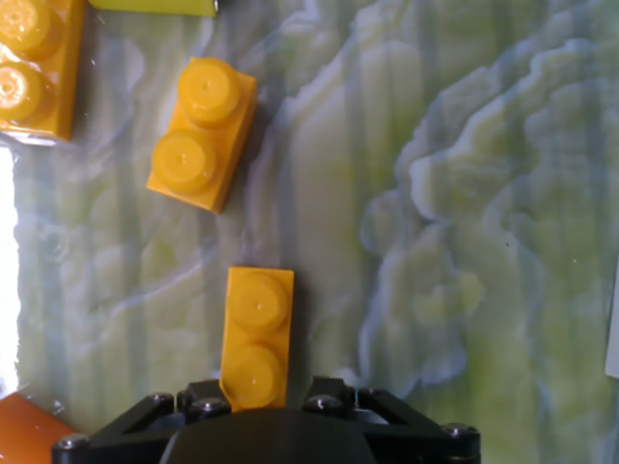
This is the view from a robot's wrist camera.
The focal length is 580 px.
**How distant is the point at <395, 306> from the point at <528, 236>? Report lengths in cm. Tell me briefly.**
Somewhere around 7.6 cm.

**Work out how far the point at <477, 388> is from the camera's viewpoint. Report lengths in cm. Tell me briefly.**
29.7 cm or so.

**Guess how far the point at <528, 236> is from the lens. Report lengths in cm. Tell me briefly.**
Looks like 30.2 cm.

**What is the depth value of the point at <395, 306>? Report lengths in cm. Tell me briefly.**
29.6 cm from the camera.

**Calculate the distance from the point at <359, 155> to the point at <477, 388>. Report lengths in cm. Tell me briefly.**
Estimated: 13.1 cm.

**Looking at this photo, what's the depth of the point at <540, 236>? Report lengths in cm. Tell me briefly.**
About 30.2 cm.

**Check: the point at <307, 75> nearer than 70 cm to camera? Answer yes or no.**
yes

